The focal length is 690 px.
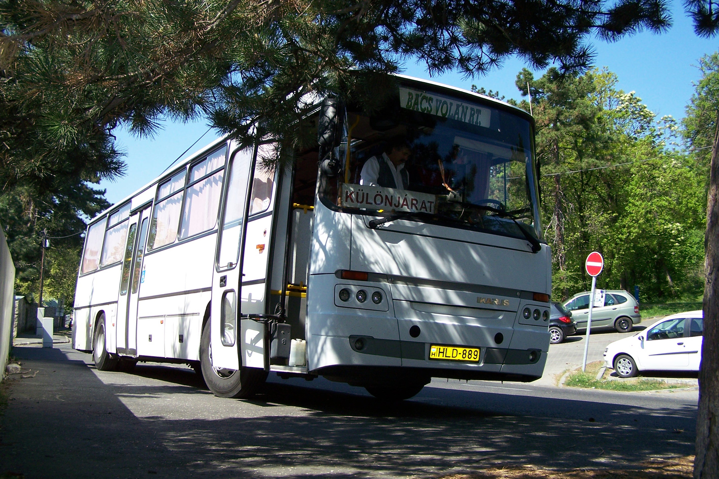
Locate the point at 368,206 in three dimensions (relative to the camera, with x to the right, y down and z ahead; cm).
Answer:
(9, -33, 702)

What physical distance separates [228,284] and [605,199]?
47.8 metres

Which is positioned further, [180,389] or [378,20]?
[180,389]

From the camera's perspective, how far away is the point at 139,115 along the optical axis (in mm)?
6324

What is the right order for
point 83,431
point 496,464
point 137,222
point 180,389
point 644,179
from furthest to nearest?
point 644,179 > point 137,222 > point 180,389 > point 83,431 > point 496,464

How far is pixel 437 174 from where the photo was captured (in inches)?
289

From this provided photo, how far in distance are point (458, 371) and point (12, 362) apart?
1108 centimetres

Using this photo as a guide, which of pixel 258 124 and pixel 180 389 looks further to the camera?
pixel 180 389

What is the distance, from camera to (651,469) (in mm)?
4836

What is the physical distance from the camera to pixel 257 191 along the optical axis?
851cm

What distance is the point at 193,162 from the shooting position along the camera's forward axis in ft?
37.2

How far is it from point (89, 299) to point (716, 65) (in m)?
38.3

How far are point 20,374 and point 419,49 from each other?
9.12 meters

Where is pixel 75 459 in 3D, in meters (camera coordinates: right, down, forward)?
(-2.07, 1.61, 5.06)

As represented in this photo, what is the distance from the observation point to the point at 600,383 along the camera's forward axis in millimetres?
15500

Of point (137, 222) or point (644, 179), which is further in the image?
point (644, 179)

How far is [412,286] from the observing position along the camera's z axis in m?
7.07

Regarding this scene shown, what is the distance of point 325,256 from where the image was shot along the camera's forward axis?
6.91m

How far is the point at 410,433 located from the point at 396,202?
2289 millimetres

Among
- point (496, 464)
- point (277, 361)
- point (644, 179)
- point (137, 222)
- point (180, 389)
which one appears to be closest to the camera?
point (496, 464)

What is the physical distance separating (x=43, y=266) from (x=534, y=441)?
173 ft

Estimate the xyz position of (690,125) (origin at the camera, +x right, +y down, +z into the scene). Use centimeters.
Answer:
(1885, -647, 3953)

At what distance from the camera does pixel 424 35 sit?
777 centimetres
